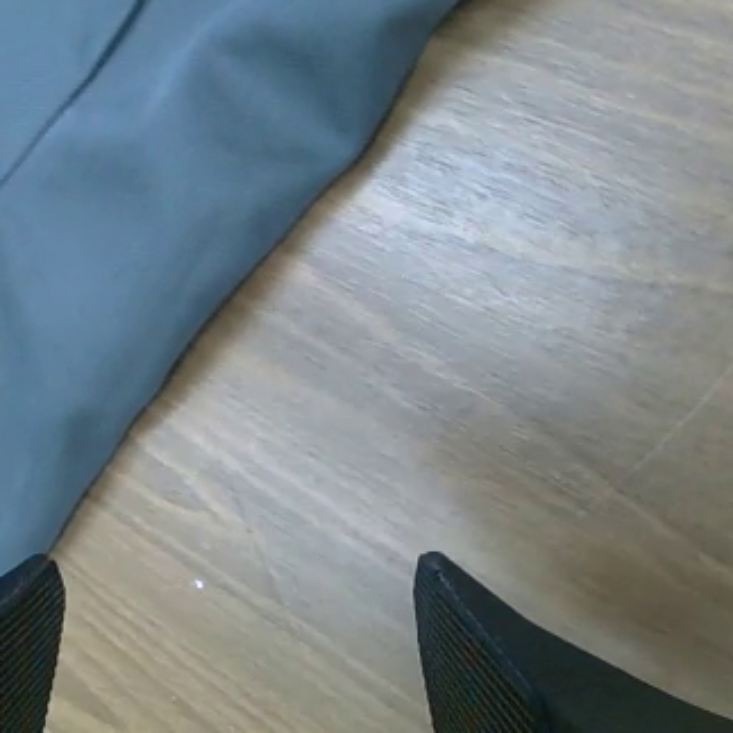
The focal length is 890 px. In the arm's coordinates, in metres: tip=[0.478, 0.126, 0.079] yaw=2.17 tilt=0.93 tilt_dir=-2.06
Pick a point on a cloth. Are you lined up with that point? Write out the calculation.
Cloth: at (7, 144)
Spot straight below the gripper: (386, 522)
Error right in the image ≈ -0.101 m
Error up in the image ≈ 0.095 m
Image right, in the arm's axes = (cos(yaw), sin(yaw)) = (cos(2.17), sin(2.17)) = (-0.564, 0.826)
Image up, in the arm's axes = (-sin(yaw), cos(yaw)) = (-0.826, -0.564)
Move = error right × image right + error up × image up = -0.101 × (-0.564, 0.826) + 0.095 × (-0.826, -0.564) = (-0.022, -0.137) m
Target = tip + move = (0.478, 0.126) + (-0.022, -0.137) = (0.456, -0.011) m
Length of the move = √((-0.022)² + (-0.137)²) = 0.139 m
Lined up (within 0.02 m)? 0.139 ≥ 0.02, so no
